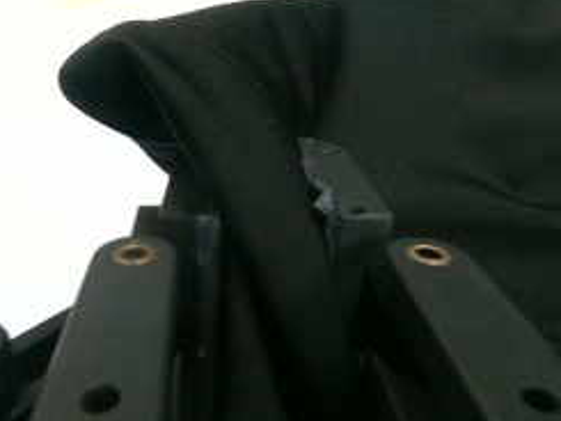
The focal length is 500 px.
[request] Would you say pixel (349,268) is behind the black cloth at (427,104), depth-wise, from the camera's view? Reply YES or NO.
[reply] NO.
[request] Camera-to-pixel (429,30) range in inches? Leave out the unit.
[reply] 6.2
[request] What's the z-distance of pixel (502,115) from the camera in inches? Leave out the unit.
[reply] 6.1
